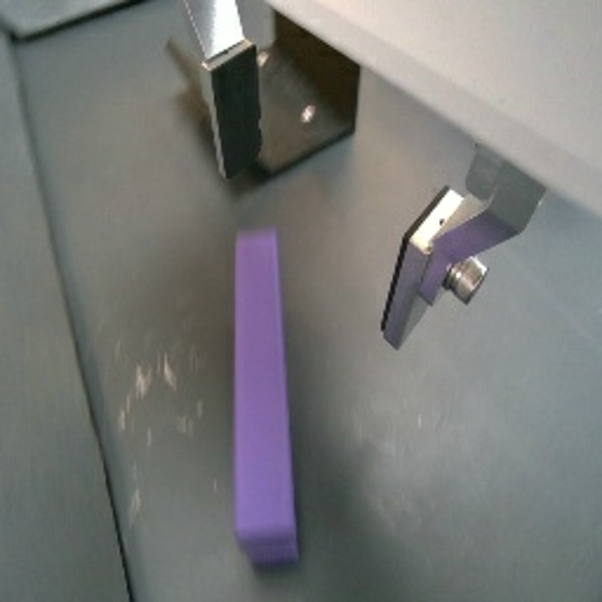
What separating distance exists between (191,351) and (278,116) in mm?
163

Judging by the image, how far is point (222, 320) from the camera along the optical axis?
216 millimetres

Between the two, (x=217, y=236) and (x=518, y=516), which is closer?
(x=518, y=516)

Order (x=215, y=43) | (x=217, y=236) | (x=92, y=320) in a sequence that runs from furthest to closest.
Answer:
(x=217, y=236) > (x=92, y=320) > (x=215, y=43)

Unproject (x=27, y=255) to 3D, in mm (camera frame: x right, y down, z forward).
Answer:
(-159, -20, 216)

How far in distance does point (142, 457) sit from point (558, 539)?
195 millimetres

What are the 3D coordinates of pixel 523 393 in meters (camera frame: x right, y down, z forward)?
(0.120, 0.037, 0.191)

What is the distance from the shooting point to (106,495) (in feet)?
0.543

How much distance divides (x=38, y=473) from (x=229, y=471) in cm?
8.0

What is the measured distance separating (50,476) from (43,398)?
31 millimetres

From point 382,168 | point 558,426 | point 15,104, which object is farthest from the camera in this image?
point 15,104

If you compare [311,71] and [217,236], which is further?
[311,71]

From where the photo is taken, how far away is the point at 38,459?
155 millimetres

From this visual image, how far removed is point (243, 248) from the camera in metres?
0.172

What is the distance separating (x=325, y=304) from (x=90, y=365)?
0.449 feet

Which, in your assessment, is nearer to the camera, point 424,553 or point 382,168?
point 424,553

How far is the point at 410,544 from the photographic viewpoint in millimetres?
161

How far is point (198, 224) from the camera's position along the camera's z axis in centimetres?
25.2

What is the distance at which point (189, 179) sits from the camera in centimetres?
27.2

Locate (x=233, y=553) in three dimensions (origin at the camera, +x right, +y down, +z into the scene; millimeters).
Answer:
(-27, 84, 162)

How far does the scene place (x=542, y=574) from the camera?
155mm

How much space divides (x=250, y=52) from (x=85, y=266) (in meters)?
0.156

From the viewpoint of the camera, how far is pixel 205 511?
0.558 ft
